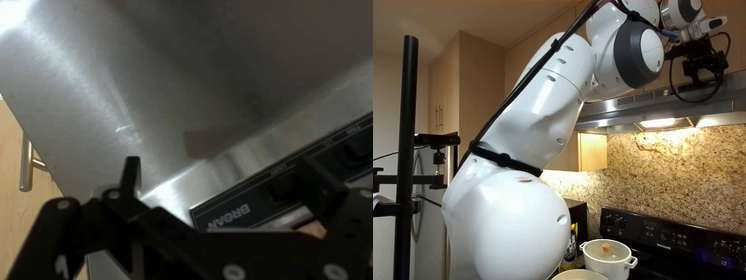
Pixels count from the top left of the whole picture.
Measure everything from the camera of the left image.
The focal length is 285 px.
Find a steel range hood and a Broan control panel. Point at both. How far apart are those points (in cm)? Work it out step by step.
Steel range hood: at (148, 97), depth ~ 17.9 cm
Broan control panel: at (253, 203), depth ~ 17.8 cm
Offset across the image ~ 9.3 cm
Depth offset = 17.9 - 17.8 = 0.1 cm
Distance = sqrt(offset across the image**2 + depth offset**2) = sqrt(9.3**2 + 0.1**2) = 9.3 cm
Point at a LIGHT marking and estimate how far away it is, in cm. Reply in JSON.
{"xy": [282, 170], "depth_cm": 17.7}
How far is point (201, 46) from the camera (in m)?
0.163
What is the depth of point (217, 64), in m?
0.170
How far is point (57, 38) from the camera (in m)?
0.158
